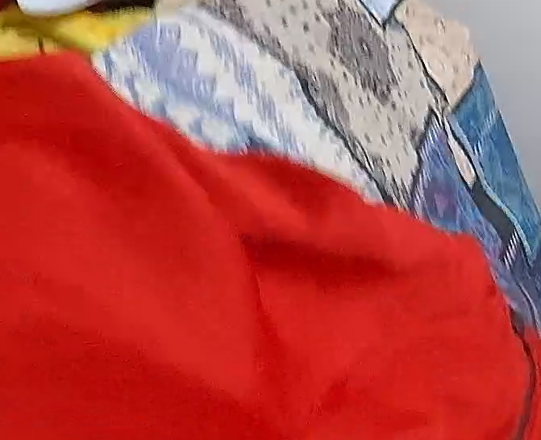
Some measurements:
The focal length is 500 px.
| camera range to the spot at 534,350 | 39 cm |
| camera range to the spot at 276,122 | 31 cm |
| camera range to the spot at 259,425 | 17 cm |
| camera range to the spot at 465,90 | 61 cm |
| camera range to the spot at 2,159 | 14 cm |
| camera range to the spot at 84,354 | 12 cm |
